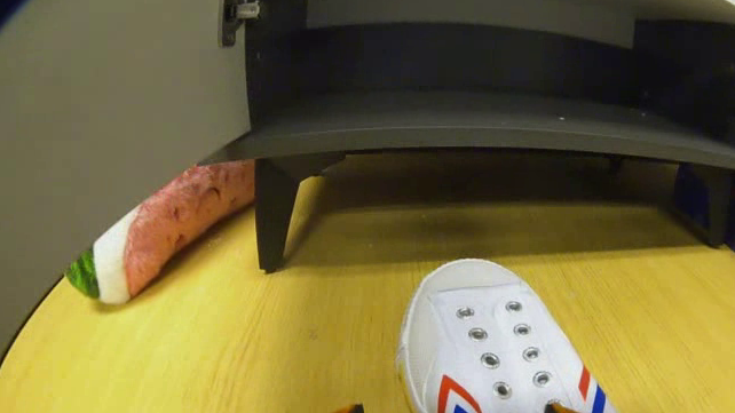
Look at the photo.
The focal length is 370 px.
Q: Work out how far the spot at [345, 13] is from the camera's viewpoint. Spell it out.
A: Forty-one centimetres.
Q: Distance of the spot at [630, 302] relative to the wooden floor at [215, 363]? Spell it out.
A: Thirty centimetres.
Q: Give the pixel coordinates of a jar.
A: Not in the image.
